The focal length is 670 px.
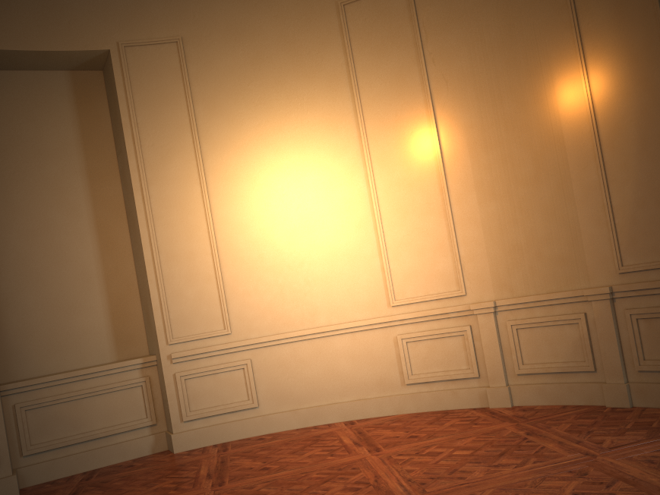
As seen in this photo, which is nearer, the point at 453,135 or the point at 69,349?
the point at 453,135

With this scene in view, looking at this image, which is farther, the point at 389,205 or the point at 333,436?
the point at 389,205

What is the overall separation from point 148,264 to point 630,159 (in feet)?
13.5

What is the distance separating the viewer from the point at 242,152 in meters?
6.38

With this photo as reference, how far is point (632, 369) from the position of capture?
187 inches

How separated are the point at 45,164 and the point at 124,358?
1972 mm

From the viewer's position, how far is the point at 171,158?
6.34 meters

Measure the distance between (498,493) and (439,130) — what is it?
3.28m

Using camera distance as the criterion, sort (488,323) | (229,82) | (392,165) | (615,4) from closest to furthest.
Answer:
(615,4)
(488,323)
(392,165)
(229,82)

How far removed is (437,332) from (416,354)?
0.29 m

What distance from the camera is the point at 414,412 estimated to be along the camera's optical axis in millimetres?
5926

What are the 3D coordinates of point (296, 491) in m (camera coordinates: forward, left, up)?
(4.17, 0.21, -1.52)

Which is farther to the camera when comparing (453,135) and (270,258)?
(270,258)

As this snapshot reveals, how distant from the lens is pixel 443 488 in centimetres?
370

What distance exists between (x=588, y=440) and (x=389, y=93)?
3.39 m

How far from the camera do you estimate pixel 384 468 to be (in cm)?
433

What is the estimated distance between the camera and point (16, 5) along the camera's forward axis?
6083 millimetres

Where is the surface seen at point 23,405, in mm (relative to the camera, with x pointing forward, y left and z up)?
(5822, 2615, -1347)

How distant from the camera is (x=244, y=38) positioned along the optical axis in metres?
6.43

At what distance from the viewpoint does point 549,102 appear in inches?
201

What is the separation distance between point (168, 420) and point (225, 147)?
258cm

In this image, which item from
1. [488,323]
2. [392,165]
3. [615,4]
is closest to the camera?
[615,4]

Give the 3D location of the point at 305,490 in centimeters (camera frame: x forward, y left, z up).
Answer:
(414, 15, -151)
